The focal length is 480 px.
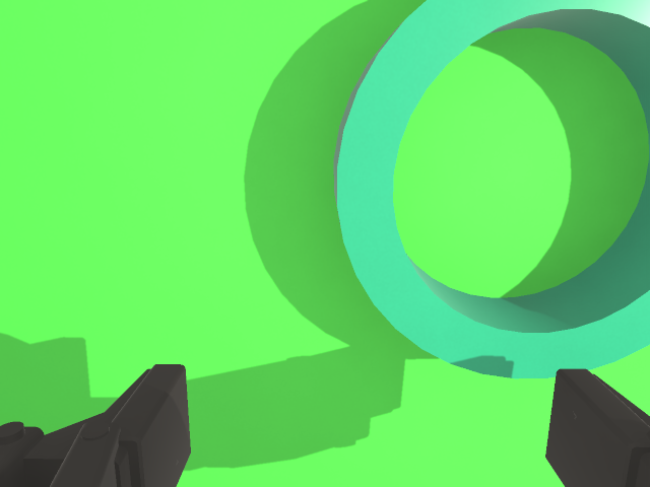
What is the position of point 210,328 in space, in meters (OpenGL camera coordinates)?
(-0.035, -0.026, -0.147)

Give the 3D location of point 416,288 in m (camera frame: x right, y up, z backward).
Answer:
(0.023, -0.011, -0.119)

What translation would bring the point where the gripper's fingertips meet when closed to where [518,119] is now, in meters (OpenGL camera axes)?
(0.043, 0.074, -0.018)

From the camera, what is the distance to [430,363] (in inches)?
5.95

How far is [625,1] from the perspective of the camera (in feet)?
0.334

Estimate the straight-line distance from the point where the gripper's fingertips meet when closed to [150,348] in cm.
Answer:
7.4

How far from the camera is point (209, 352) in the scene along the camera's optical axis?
14.9 cm

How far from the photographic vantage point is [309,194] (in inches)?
5.36

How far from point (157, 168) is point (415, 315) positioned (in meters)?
0.081

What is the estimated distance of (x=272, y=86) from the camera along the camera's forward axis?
12.8 cm

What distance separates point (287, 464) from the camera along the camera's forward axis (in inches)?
6.32

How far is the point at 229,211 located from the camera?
137 mm

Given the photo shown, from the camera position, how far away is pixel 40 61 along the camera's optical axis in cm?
12.6

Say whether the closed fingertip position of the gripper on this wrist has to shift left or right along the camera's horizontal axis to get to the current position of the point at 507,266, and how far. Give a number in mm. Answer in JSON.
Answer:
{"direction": "right", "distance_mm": 44}

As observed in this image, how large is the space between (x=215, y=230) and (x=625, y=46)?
0.116m

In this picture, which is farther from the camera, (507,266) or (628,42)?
(507,266)

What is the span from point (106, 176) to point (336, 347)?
0.084m

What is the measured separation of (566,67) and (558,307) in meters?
0.065

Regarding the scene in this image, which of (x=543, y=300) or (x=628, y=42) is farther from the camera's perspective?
(x=543, y=300)

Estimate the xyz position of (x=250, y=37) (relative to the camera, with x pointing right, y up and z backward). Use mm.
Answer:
(-20, 54, -125)

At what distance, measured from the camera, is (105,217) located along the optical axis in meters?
0.137

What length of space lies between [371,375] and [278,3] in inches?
4.38

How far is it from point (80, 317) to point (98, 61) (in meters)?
0.074
